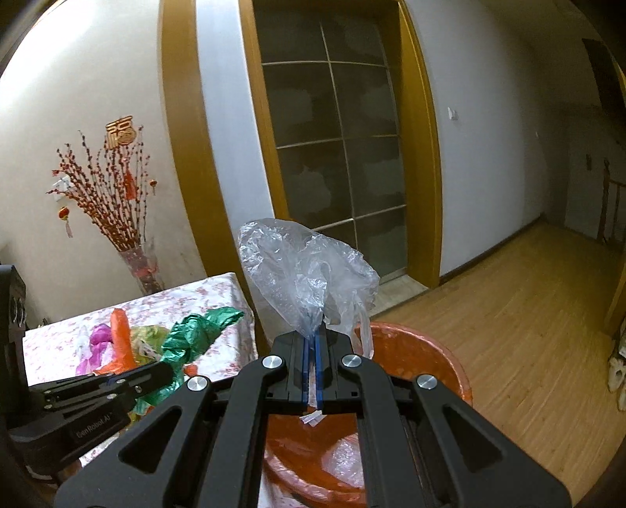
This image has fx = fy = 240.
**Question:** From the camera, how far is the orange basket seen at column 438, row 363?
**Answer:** ~290 millimetres.

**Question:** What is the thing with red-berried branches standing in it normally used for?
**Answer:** It is normally used for holding and displaying flowers or branches.

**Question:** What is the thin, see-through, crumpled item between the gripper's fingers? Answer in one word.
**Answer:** Bag

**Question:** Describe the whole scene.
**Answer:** A black gripper holds up a crumpled clear plastic bag above a reddish-orange tub in a home with a wooden floor. To the left, a table with a floral cloth has several colourful crumpled bags on it and a decorated arrangement of branches behind them. A doorway with a golden-brown frame and dark panels is in the background.

